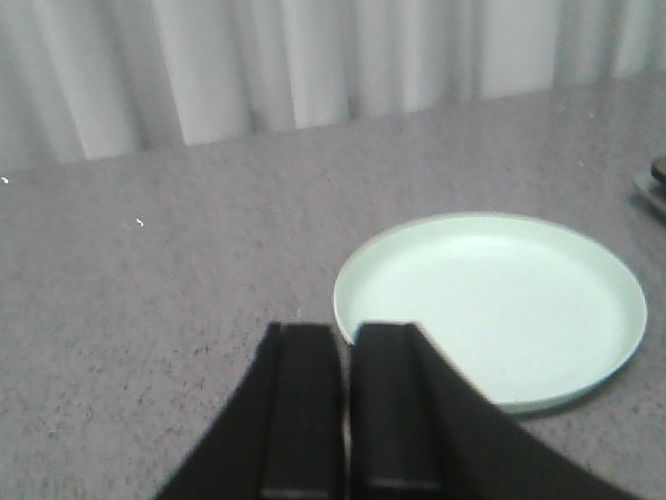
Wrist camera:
camera range to the point at 547,283: 0.381 meters
distance camera to the point at 348,240: 0.461 meters
spatial distance the point at 547,283 to the point at 305,321: 0.163 meters
the point at 227,362 distance from lens: 0.361 meters
the point at 659,39 or the point at 506,137 in front: The point at 506,137
depth to the point at 305,321: 0.382 meters
